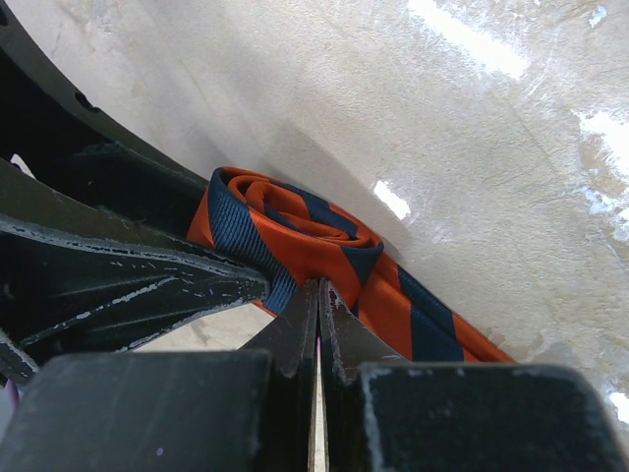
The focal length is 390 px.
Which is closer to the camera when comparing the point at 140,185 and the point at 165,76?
the point at 140,185

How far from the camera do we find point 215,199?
136mm

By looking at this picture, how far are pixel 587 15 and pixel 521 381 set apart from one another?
13.3 centimetres

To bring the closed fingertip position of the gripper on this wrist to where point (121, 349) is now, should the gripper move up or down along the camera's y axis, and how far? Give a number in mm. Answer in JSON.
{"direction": "down", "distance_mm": 20}

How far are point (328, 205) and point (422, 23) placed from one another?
3.04 inches

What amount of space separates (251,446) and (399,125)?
13.9cm

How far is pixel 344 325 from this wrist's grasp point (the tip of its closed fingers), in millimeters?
53

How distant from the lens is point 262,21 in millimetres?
174

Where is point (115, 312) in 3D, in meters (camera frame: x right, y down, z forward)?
(-0.070, 0.024, 0.130)

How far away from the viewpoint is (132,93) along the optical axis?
0.23 m

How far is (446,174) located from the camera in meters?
0.14

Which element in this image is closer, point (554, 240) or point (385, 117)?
point (554, 240)

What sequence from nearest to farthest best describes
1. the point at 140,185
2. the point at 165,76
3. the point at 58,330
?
the point at 58,330
the point at 140,185
the point at 165,76

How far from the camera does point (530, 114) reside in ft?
0.42

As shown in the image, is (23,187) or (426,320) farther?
(426,320)

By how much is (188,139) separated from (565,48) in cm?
17.5

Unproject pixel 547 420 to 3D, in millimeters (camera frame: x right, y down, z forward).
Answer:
(18, 14, 30)

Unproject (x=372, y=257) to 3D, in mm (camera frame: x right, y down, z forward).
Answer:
(19, 6, 145)

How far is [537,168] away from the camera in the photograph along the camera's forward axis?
13.0cm

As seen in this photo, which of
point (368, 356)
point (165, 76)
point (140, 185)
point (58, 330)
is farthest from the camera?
point (165, 76)

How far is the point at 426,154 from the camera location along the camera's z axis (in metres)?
0.15

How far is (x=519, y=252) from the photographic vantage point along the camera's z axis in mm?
137

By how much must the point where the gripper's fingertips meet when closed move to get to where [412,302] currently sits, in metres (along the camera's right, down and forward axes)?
(0.037, 0.006, 0.004)

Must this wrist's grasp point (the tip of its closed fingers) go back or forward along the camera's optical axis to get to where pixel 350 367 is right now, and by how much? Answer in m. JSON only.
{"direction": "back", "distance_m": 0.078}

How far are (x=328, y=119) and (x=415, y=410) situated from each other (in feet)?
0.49

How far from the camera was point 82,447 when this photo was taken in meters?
0.03

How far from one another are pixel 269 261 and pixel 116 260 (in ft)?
0.16
